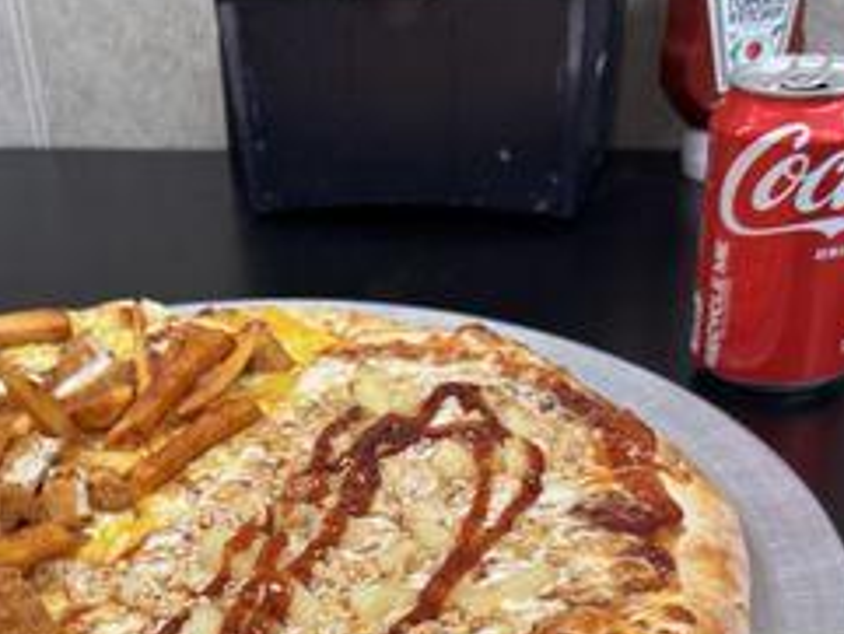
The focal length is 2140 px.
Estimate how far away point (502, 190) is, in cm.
99.0
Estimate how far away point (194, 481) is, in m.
0.800
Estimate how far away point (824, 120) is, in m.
0.735
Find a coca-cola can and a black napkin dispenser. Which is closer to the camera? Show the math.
Coca-cola can: pixel (789, 222), depth: about 75.6 cm
Black napkin dispenser: pixel (425, 50), depth: about 95.4 cm
Comparison: 75.6 < 95.4
Answer: coca-cola can
